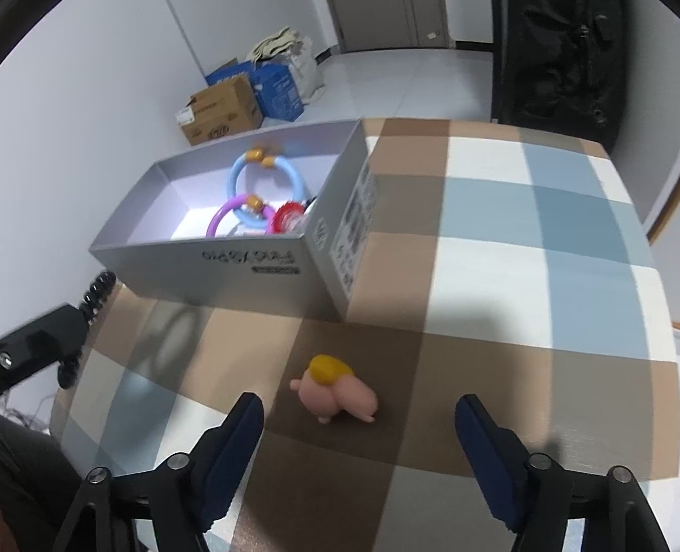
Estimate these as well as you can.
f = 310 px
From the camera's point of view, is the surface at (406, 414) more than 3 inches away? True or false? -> True.
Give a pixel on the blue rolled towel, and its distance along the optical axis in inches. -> I can't spot any blue rolled towel.
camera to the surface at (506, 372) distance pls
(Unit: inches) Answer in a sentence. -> The camera's distance to the surface at (506, 372) comes out to 4.6 inches.
